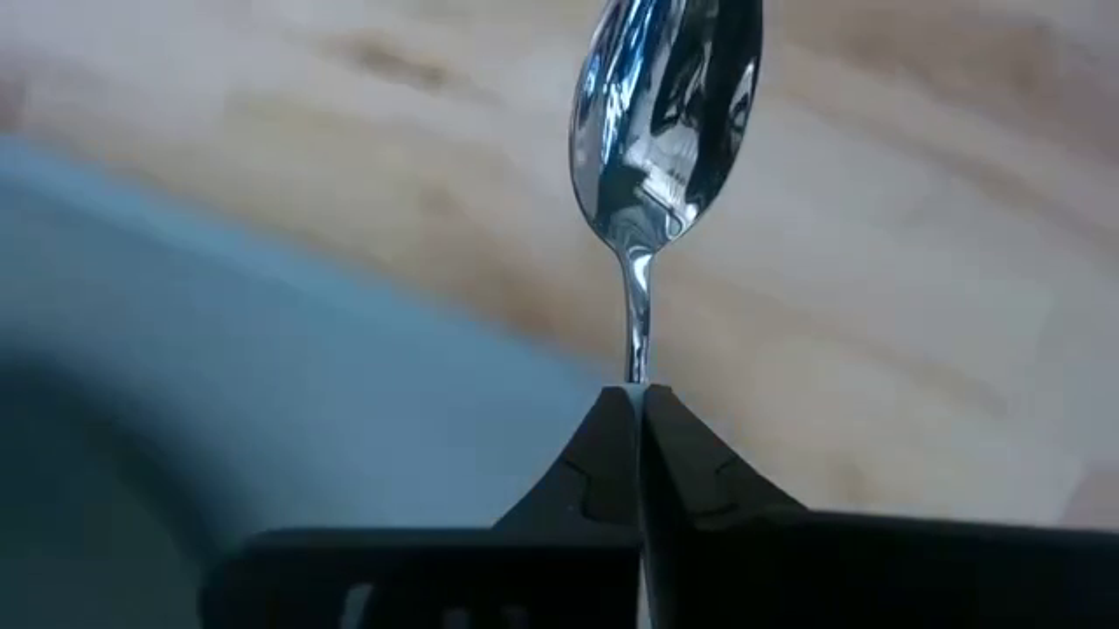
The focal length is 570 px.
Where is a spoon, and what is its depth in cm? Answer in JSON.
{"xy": [674, 58], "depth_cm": 10.3}
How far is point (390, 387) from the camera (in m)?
0.16
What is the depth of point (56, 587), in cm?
15.9
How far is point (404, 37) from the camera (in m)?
0.16
